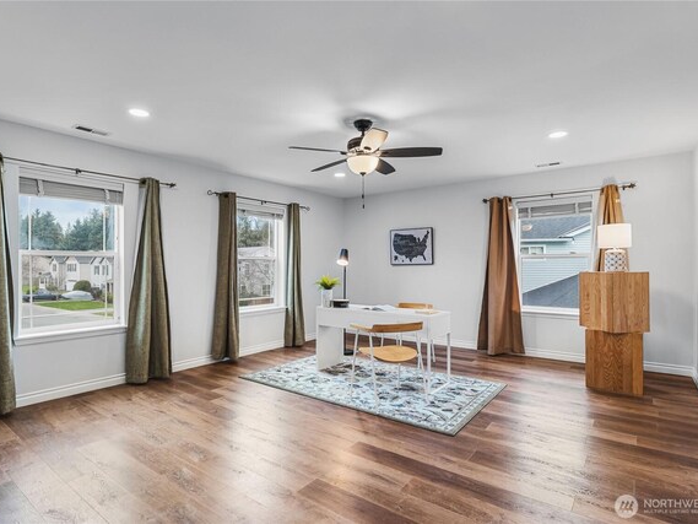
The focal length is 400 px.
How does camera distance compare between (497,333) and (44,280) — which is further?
(497,333)

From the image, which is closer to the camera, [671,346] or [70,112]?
[70,112]

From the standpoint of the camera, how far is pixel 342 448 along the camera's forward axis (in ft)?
9.03

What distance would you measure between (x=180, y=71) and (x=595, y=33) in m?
2.44

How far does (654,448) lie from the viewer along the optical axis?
110 inches

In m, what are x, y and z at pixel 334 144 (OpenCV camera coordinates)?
(-0.15, -1.20, 4.05)

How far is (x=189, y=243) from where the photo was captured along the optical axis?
4.83m

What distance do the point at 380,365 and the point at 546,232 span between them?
9.57 ft

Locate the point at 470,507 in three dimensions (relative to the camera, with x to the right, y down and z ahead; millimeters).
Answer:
(631, 1280, 2103)

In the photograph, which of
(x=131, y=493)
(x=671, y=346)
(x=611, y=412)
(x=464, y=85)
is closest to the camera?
(x=131, y=493)

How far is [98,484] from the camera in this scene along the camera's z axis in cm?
226

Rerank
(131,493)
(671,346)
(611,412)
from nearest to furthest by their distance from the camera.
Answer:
(131,493) < (611,412) < (671,346)

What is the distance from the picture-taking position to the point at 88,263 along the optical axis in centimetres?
401

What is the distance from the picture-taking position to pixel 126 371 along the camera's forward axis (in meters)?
4.17

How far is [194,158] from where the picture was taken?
4605 mm

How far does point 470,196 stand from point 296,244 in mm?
2715

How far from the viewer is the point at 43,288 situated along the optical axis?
12.2 ft

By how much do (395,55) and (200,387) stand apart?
355cm

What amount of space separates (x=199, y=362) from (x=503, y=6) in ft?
15.4

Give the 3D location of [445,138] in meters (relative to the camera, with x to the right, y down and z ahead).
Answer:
(0.94, -1.21, 3.92)

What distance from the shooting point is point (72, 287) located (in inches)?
154

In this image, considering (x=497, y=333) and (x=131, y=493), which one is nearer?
(x=131, y=493)

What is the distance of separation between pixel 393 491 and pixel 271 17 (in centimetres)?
261
